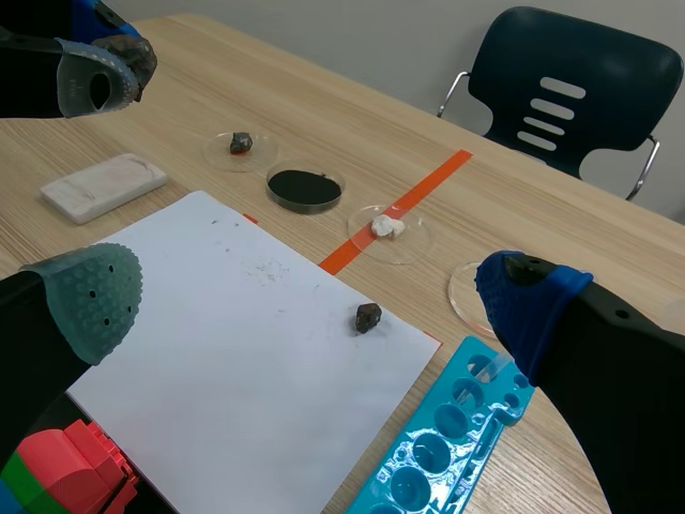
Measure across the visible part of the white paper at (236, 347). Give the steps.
Physical size ≈ 21.7 cm
Edges: (150, 481), (297, 254)
Apparent size = √((297 - 150)² + (481 - 254)²) = 270 px
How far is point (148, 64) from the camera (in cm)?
17.7
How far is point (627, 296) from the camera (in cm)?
42.9
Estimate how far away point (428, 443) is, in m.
0.22
